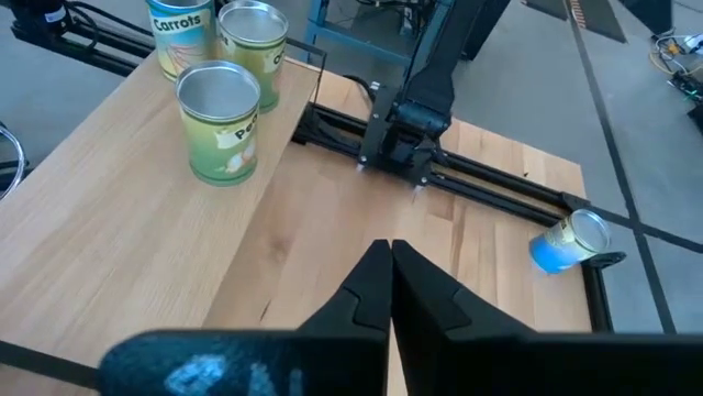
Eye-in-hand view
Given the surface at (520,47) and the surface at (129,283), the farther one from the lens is the surface at (520,47).
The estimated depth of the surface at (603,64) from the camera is 2.95m.
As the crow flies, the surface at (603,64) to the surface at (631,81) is 0.26m.
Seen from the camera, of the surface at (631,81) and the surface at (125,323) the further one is the surface at (631,81).
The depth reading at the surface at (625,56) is 3.13m.
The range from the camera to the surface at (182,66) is 0.39m.
